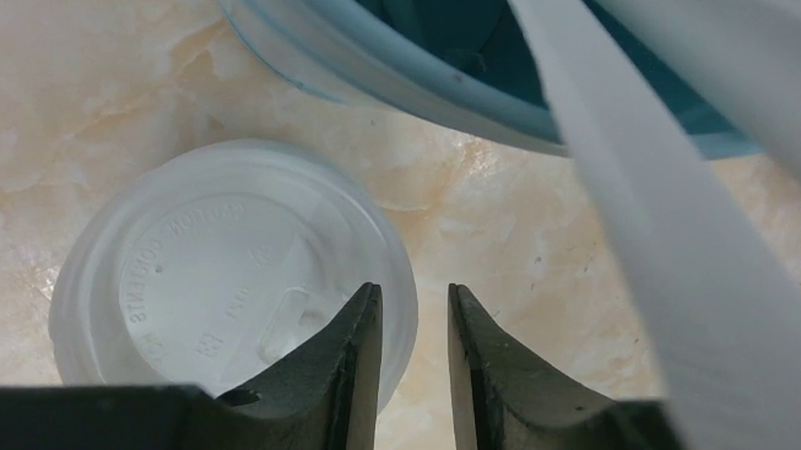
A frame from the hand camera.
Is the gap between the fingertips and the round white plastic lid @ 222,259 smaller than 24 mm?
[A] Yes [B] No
B

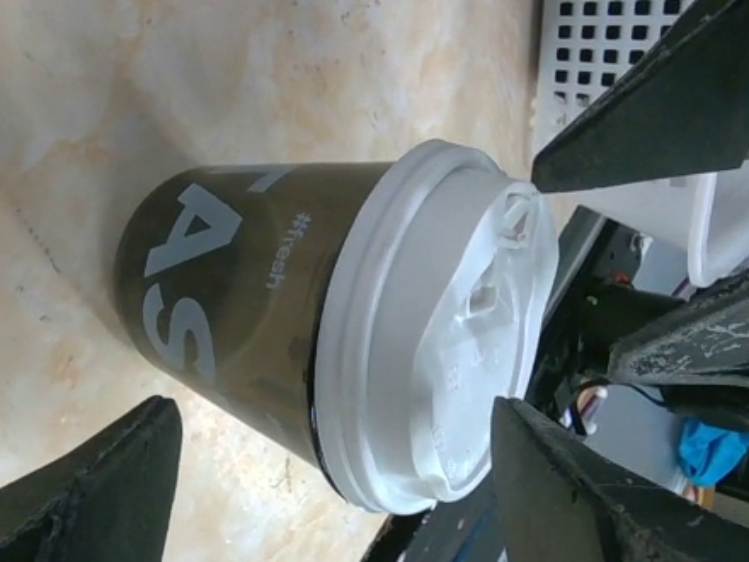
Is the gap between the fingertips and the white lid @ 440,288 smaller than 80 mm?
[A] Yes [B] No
A

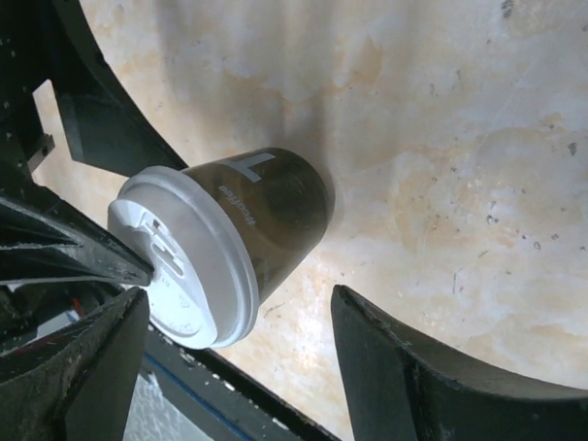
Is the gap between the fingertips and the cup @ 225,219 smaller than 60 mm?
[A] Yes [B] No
A

